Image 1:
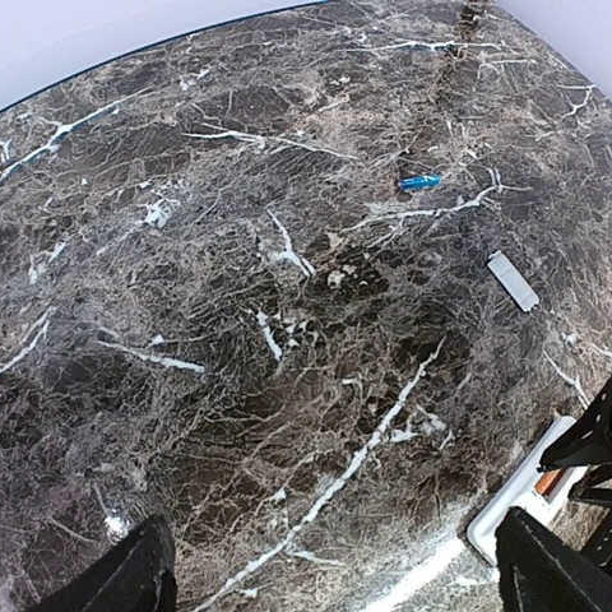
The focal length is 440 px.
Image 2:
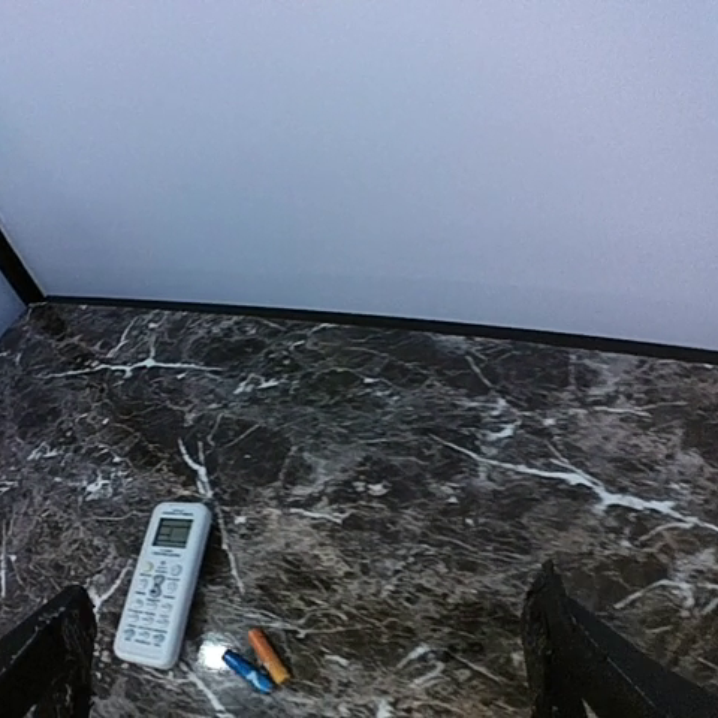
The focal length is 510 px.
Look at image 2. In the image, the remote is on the left.
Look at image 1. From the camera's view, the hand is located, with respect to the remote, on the left.
